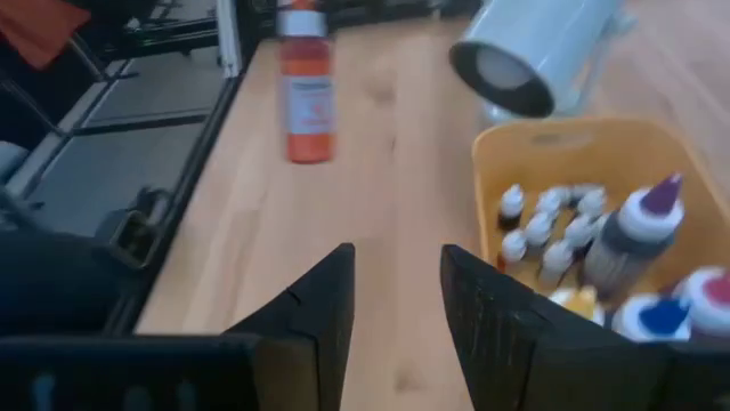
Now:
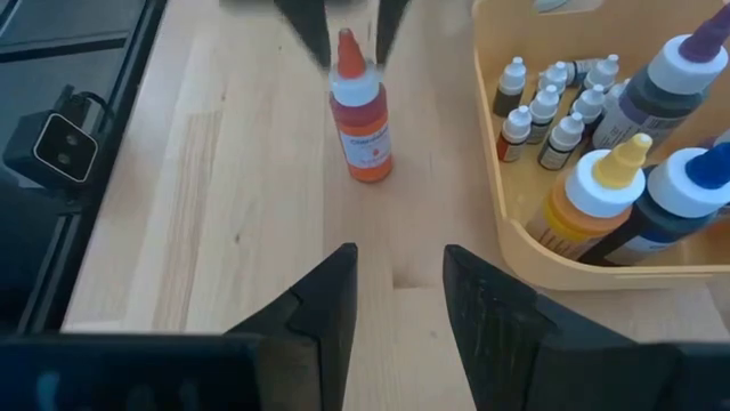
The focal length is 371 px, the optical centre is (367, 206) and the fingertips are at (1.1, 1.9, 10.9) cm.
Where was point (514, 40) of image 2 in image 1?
[516, 163]
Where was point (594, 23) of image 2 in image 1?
[587, 155]
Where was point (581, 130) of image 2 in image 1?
[567, 258]
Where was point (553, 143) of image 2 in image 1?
[545, 265]
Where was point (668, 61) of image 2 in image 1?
[631, 213]
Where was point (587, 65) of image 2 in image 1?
[581, 192]
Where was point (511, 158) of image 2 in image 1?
[511, 272]
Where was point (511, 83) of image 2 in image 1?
[508, 209]
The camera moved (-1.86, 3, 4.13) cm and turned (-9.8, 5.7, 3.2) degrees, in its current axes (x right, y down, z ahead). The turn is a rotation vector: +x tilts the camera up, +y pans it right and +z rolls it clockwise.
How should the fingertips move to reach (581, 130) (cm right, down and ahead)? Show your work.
Same point in image 1: (567, 258)
Lens distortion: small
Without the rotation = (567, 258) rotated by (9.8, -5.7, -3.2) degrees = (521, 184)
Disparity in x = 521 - 581 = -60 px
Pixels from centre = 521 - 367 = 154 px
Depth = (focal length * move right - pixels from centre * move ahead) / disparity = (371 * (-1.86) - 154 * 4.13) / (-60) = (-690.06 - 636.02) / (-60) = -1326.08 / (-60) = 22.1 cm
Right of the camera = (x - centre x) * depth / focal length = (581 - 367) * 22.1 / 371 = 12.7 cm
Down from the camera = (y - centre y) * depth / focal length = (130 - 206) * 22.1 / 371 = -4.5 cm
From the fingertips = (right, down, depth) - fingertips = (12.7, -4.5, 22.1) - (1.1, 1.9, 10.9) = (11.6, -6.4, 11.2) cm
If I closed now, would that point be between the fingertips? no
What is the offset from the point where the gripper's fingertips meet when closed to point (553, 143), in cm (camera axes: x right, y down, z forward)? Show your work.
Same point in image 1: (545, 265)
Lens distortion: small
Without the rotation = (545, 265) rotated by (9.8, -5.7, -3.2) degrees = (501, 191)
Disparity in x = 501 - 553 = -52 px
Pixels from centre = 501 - 367 = 134 px
Depth = (focal length * move right - pixels from centre * move ahead) / disparity = (371 * (-1.86) - 134 * 4.13) / (-52) = (-690.06 - 553.42) / (-52) = -1243.48 / (-52) = 23.9 cm
Right of the camera ≈ 12.2 cm
Down from the camera ≈ -4.1 cm
From the fingertips = (right, down, depth) - fingertips = (12.2, -4.1, 23.9) - (1.1, 1.9, 10.9) = (11.1, -6.0, 13.0) cm
If I closed now, would that point be between the fingertips? no
